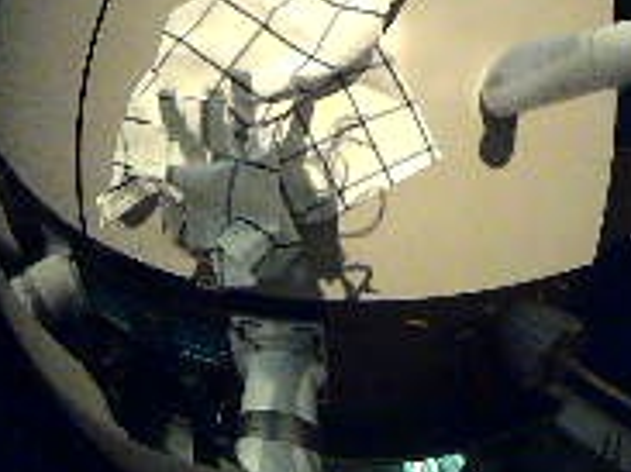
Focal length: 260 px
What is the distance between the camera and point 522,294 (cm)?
131.9

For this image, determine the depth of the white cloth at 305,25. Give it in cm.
18.5

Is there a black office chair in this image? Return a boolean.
false

